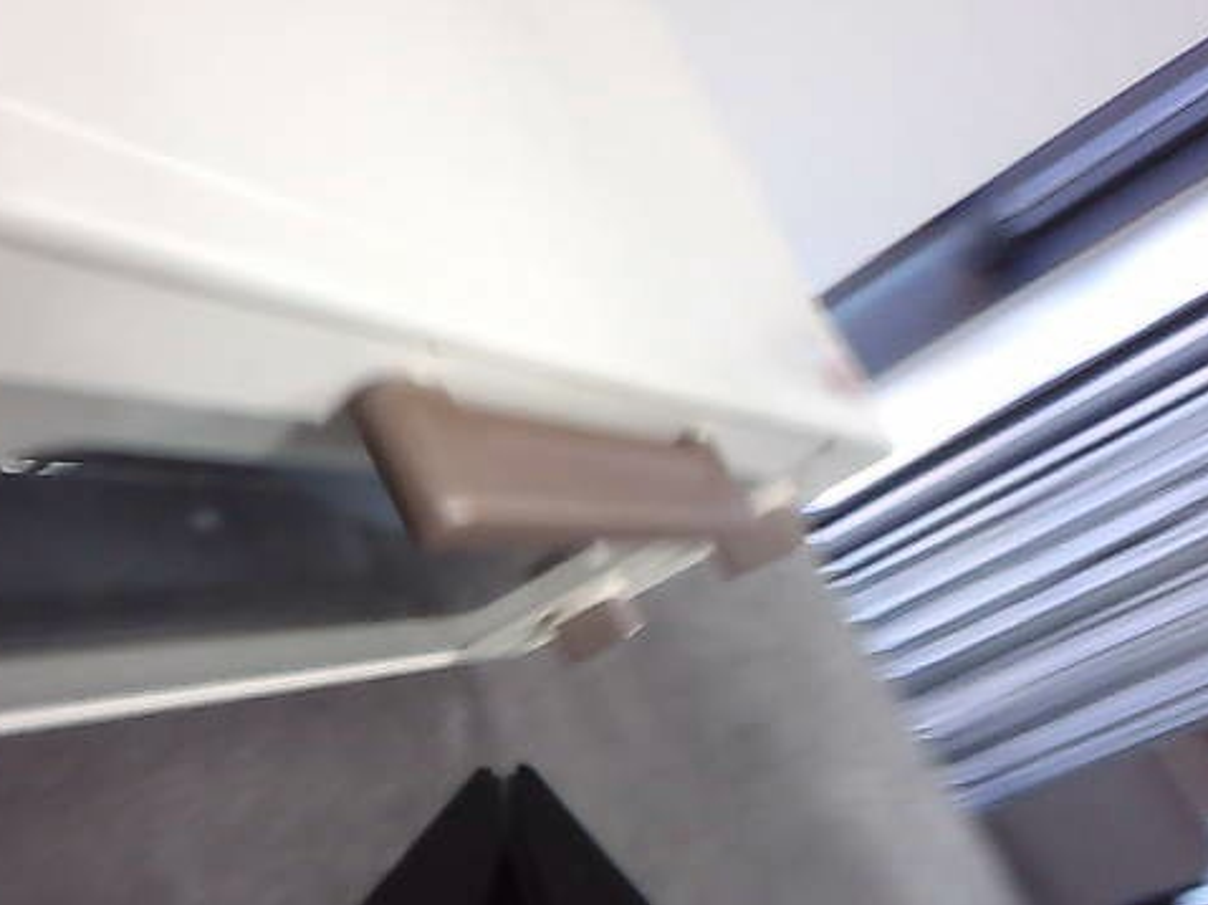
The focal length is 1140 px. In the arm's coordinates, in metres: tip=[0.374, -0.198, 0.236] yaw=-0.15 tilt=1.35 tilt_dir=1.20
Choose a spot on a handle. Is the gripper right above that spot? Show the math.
Handle: pixel (539, 479)
Going straight down, the gripper lands: below the picture
Error right in the picture ≈ 0.017 m
Error up in the picture ≈ 0.087 m
Picture right, in the arm's axes = (cos(yaw), sin(yaw)) = (cos(-0.15), sin(-0.15)) = (0.989, -0.149)
Picture up, in the arm's axes = (-sin(yaw), cos(yaw)) = (0.149, 0.989)
Move = error right · picture right + error up · picture up = 0.017 · (0.989, -0.149) + 0.087 · (0.149, 0.989) = (0.030, 0.084) m
Goal = tip + move = (0.374, -0.198) + (0.030, 0.084) = (0.404, -0.114) m
Length of the move = √(0.030² + 0.084²) = 0.089 m
Lined up (within 0.02 m)? 0.089 ≥ 0.02, so no
